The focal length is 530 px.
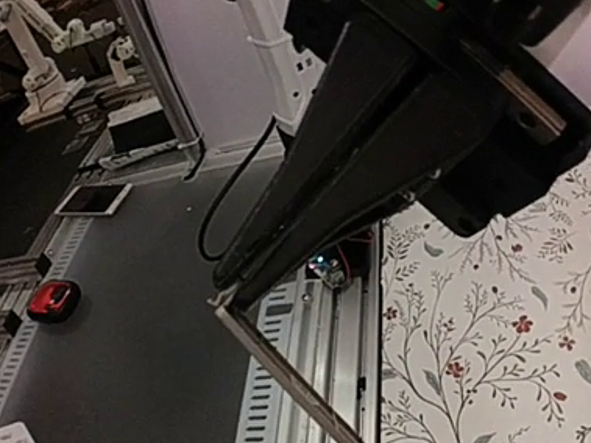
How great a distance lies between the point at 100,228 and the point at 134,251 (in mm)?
115

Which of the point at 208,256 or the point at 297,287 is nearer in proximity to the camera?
the point at 297,287

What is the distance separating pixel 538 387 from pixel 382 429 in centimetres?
13.7

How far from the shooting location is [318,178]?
132mm

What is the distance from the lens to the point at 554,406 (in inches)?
14.96

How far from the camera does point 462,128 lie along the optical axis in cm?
12.8

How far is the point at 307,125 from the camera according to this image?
132 millimetres

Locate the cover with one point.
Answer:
[295, 376]

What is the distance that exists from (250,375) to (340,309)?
11.2 centimetres

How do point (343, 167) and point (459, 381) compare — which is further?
point (459, 381)

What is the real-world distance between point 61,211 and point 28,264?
14.8 centimetres

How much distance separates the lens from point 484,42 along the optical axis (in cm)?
13.7

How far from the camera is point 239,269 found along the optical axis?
0.133 metres

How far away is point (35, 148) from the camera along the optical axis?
3288 mm

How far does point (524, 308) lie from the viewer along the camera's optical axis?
0.462 meters

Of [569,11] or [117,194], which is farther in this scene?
[117,194]

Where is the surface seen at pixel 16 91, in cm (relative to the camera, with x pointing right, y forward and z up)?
(-215.8, 364.0, 97.8)

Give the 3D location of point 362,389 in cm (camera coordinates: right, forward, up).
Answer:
(5.8, 46.1, -15.1)
